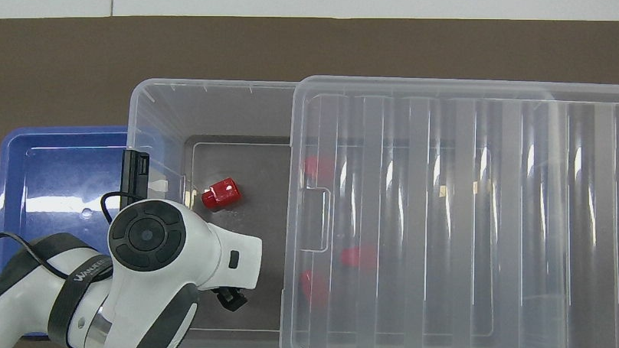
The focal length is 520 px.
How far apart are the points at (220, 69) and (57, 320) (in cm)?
53.9
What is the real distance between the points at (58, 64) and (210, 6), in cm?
27.5
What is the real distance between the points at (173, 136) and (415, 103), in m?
0.404
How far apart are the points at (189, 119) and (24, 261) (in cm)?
43.8
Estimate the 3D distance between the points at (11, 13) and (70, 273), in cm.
66.4
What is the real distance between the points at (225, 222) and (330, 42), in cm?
35.6
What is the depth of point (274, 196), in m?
0.869
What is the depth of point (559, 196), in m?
0.690
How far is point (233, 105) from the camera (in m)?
0.883
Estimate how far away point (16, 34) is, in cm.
90.4
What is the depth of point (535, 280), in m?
0.675
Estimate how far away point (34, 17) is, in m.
0.910
